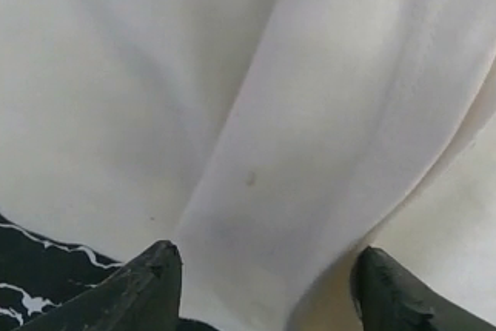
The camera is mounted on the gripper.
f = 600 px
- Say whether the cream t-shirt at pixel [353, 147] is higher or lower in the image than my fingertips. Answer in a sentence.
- In the image, the cream t-shirt at pixel [353, 147] appears higher than the fingertips.
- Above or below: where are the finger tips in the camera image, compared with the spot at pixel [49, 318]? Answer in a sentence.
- In the camera image, the finger tips are above the spot at pixel [49, 318].
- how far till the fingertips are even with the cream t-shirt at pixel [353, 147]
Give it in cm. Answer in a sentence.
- The along-axis distance from the fingertips to the cream t-shirt at pixel [353, 147] works out to 1.7 centimeters.
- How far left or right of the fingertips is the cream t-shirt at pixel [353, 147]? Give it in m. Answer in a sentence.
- For the fingers to line up with the cream t-shirt at pixel [353, 147], the hand should shift 0.020 meters right.
